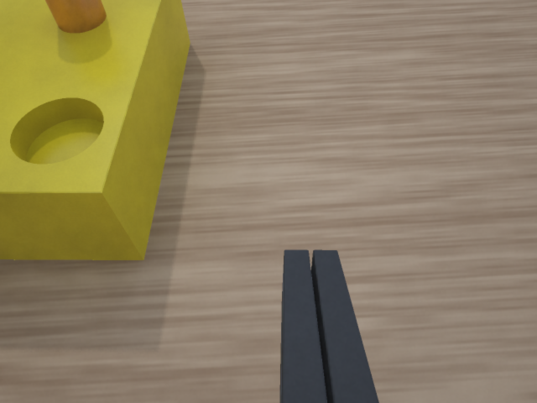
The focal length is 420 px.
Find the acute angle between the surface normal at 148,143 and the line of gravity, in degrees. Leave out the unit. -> 90
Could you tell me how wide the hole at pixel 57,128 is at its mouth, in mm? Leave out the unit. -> 47
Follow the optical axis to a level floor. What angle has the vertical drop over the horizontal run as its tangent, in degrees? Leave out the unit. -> 55
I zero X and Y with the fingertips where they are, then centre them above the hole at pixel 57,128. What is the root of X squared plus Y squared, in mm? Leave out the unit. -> 165
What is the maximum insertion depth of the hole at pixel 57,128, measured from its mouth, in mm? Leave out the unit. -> 16
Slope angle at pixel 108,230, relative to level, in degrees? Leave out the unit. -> 90
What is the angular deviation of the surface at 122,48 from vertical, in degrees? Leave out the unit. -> 90
